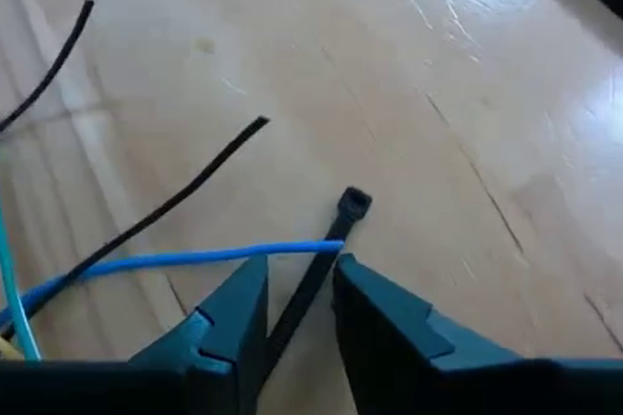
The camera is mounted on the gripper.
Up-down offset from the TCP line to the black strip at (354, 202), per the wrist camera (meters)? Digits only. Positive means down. -0.022
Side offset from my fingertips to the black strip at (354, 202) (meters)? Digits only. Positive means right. 0.010
